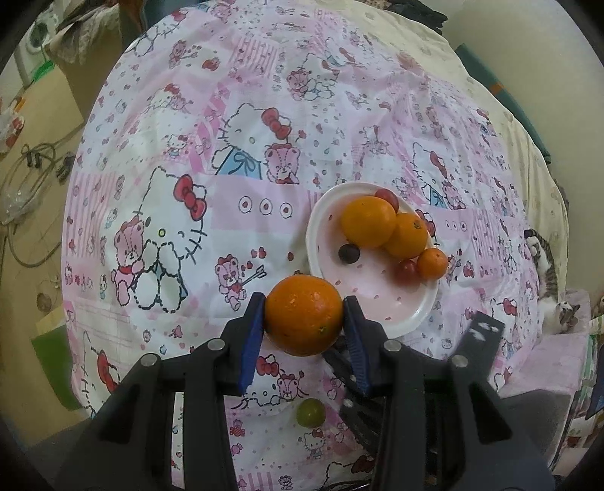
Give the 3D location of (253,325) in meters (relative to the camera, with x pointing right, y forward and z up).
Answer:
(-0.021, 0.091, -0.034)

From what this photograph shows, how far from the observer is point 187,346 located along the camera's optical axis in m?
0.17

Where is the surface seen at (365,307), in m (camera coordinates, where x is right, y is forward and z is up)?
(0.073, 0.256, -0.075)

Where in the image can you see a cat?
(547, 272)

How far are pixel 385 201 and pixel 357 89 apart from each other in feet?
0.92

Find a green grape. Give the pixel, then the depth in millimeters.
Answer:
(310, 413), 178 millimeters

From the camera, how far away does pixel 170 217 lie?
188 mm

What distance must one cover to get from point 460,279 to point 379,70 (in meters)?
0.45

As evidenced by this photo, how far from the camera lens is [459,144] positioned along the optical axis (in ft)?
1.40

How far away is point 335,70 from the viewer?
1.165 ft

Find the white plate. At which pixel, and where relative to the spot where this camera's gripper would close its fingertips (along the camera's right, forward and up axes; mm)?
(315, 242), offset (13, 115, 35)

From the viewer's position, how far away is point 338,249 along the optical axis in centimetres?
27.3

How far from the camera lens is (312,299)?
0.10 meters

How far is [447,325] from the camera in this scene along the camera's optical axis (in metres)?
0.28

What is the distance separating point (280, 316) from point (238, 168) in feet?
0.63

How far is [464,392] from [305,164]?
277mm

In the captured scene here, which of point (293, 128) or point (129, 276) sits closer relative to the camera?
point (129, 276)

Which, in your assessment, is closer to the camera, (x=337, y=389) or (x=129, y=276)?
(x=129, y=276)

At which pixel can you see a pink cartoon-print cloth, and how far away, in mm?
(211, 159), 233 mm

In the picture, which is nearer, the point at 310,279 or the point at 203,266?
the point at 310,279

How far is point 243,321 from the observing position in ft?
0.30
